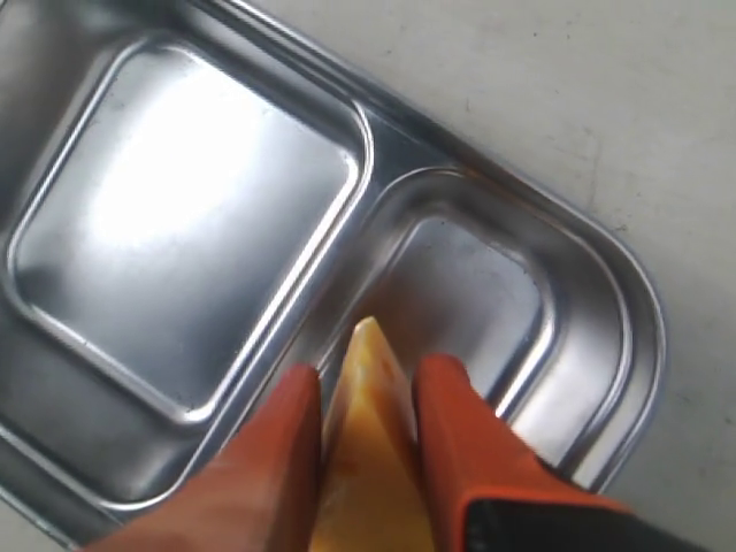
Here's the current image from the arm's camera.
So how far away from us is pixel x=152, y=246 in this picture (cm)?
22cm.
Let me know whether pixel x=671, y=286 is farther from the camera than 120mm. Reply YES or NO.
YES.
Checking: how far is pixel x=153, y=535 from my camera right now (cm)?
6cm.
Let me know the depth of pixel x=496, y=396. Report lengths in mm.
205mm.
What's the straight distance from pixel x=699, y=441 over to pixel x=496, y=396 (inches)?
3in.
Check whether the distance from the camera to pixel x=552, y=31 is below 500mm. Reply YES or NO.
YES.
